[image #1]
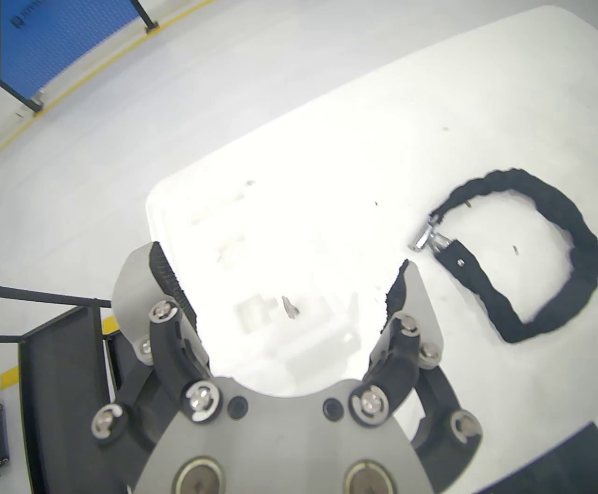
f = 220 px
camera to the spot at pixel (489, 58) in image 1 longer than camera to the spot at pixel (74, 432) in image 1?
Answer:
no
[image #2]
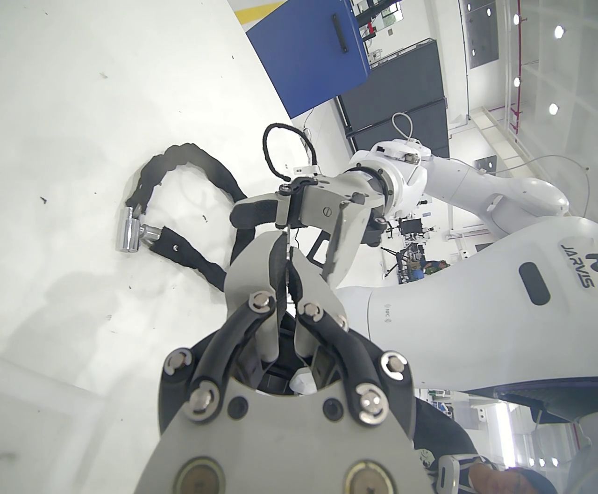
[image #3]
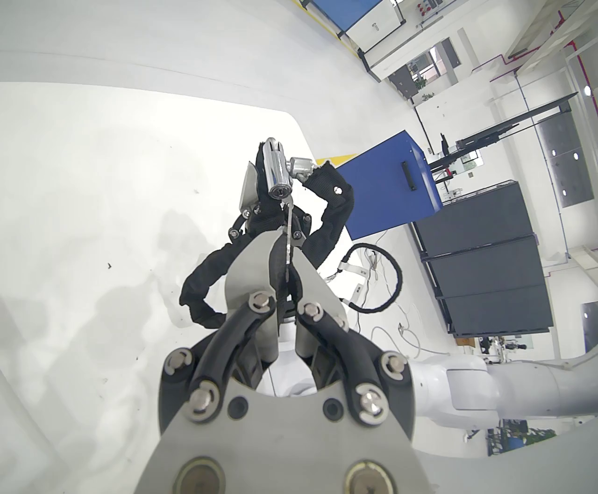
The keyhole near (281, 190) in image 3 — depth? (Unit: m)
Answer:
Depth: 0.17 meters.
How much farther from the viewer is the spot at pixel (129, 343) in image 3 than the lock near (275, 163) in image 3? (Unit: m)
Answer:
The gap is 0.07 meters.
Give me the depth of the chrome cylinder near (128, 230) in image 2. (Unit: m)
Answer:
I'd say 0.23 meters.
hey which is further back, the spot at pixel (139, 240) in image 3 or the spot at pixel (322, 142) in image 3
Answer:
The spot at pixel (322, 142) in image 3 is further.
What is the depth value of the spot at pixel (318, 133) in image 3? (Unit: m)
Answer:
Roughly 2.26 meters.
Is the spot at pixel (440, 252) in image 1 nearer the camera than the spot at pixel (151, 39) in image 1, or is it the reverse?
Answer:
Going with the spot at pixel (440, 252) in image 1.
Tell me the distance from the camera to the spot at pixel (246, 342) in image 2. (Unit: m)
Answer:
Somewhere near 0.08 meters.
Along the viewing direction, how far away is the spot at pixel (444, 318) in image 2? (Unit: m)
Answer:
It's 0.38 meters away.
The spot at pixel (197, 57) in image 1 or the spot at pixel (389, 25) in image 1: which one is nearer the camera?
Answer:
The nearer one is the spot at pixel (389, 25) in image 1.
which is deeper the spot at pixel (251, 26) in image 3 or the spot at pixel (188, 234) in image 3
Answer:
The spot at pixel (251, 26) in image 3, by depth.
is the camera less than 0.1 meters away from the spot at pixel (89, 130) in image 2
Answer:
no
